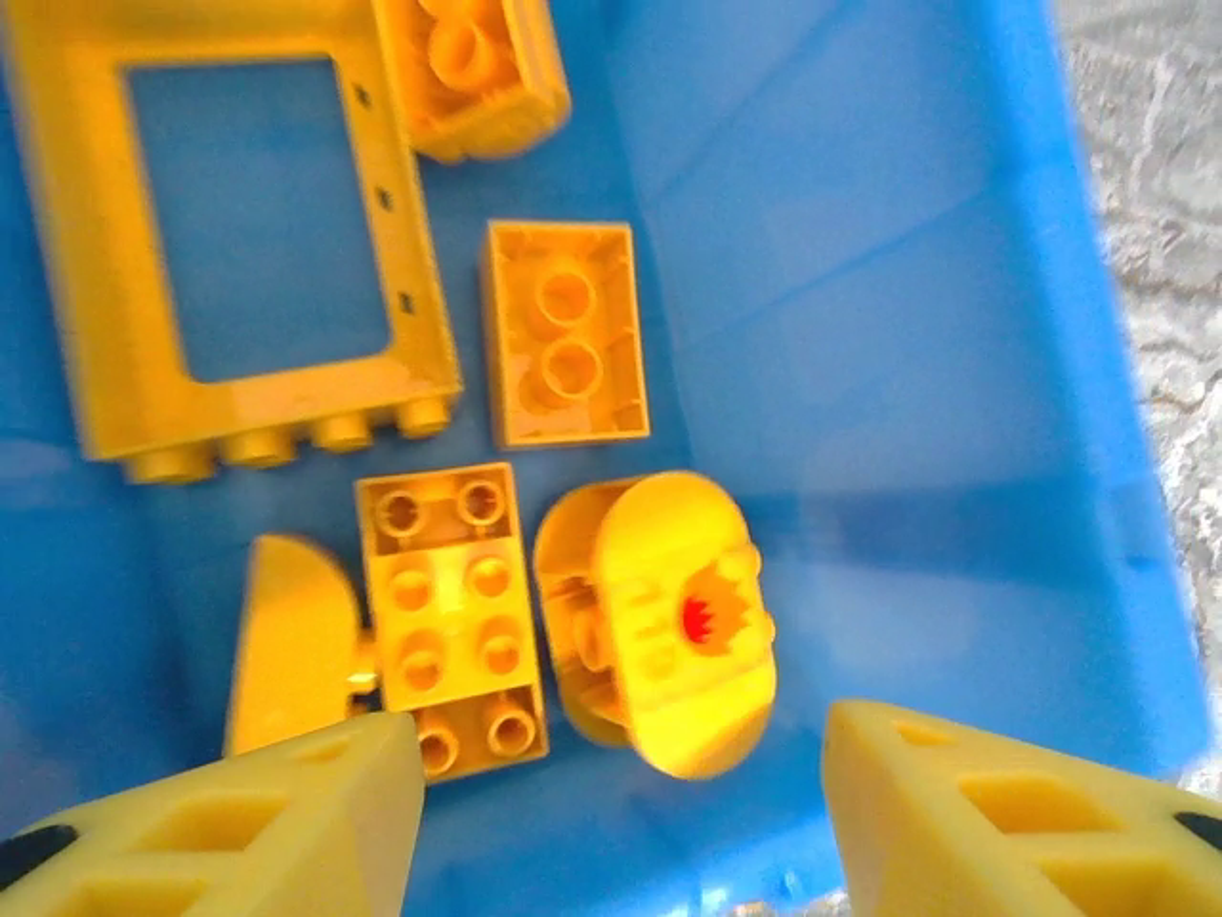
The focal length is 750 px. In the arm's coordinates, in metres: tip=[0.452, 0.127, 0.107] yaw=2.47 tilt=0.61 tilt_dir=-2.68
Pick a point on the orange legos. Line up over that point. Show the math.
Orange legos: pixel (449, 612)
Going straight down, the gripper lands at: (530, 662)
Gap right in the picture ≈ -0.017 m
Gap up in the picture ≈ 0.011 m
Picture right, in the arm's axes = (cos(yaw), sin(yaw)) = (cos(2.47), sin(2.47)) = (-0.783, 0.622)
Picture up, in the arm's axes = (-sin(yaw), cos(yaw)) = (-0.622, -0.783)
Move = gap right × picture right + gap up × picture up = -0.017 × (-0.783, 0.622) + 0.011 × (-0.622, -0.783) = (0.006, -0.019) m
Target = tip + move = (0.452, 0.127) + (0.006, -0.019) = (0.458, 0.108) m
Length of the move = √(0.006² + (-0.019)²) = 0.01992 m
Already lined up (within 0.02 m)? 0.01992 < 0.02, so yes
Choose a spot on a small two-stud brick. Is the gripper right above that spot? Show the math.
Small two-stud brick: pixel (558, 331)
Going straight down, the gripper lands at: (530, 662)
Gap right in the picture ≈ 0.006 m
Gap up in the picture ≈ 0.071 m
Picture right, in the arm's axes = (cos(yaw), sin(yaw)) = (cos(2.47), sin(2.47)) = (-0.783, 0.622)
Picture up, in the arm's axes = (-sin(yaw), cos(yaw)) = (-0.622, -0.783)
Move = gap right × picture right + gap up × picture up = 0.006 × (-0.783, 0.622) + 0.071 × (-0.622, -0.783) = (-0.049, -0.052) m
Target = tip + move = (0.452, 0.127) + (-0.049, -0.052) = (0.403, 0.075) m
Length of the move = √((-0.049)² + (-0.052)²) = 0.071 m
Lined up (within 0.02 m)? 0.071 ≥ 0.02, so no
